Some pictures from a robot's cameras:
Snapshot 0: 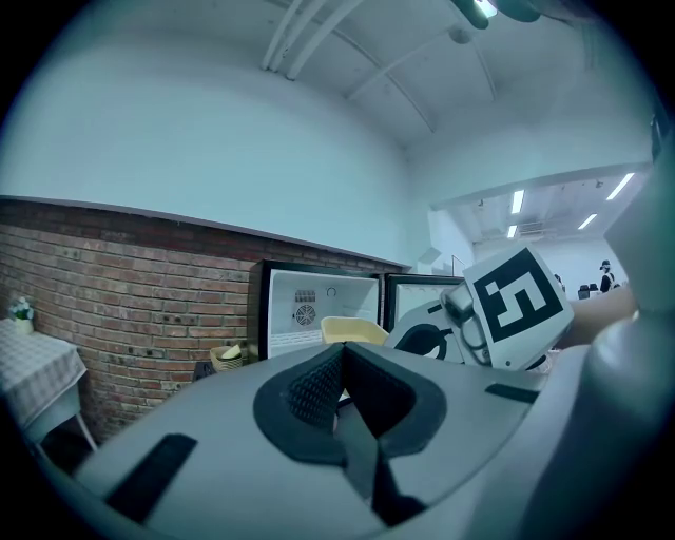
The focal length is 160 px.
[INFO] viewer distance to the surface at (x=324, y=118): 1034 mm.
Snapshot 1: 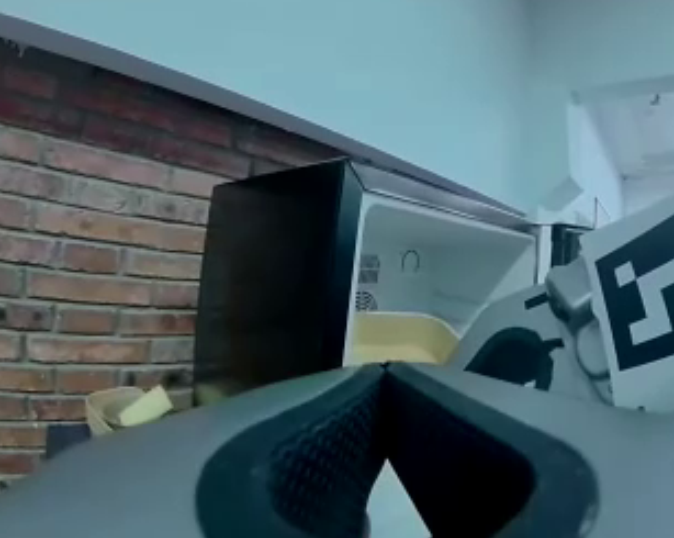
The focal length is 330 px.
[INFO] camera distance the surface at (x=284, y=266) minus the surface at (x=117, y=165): -271 mm.
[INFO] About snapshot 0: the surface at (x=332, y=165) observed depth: 1060 mm.
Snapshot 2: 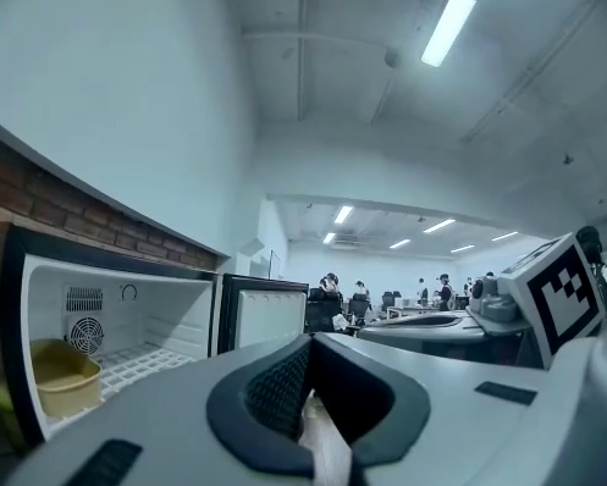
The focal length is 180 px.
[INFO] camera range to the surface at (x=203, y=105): 875 mm.
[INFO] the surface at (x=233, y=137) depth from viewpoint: 1400 mm.
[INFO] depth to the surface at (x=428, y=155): 2000 mm.
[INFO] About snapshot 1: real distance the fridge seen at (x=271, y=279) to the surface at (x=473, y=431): 263 mm.
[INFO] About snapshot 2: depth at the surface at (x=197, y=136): 901 mm.
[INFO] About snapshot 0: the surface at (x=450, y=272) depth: 2594 mm.
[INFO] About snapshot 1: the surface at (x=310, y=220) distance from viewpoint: 267 mm.
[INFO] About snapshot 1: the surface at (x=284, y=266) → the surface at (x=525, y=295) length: 199 mm.
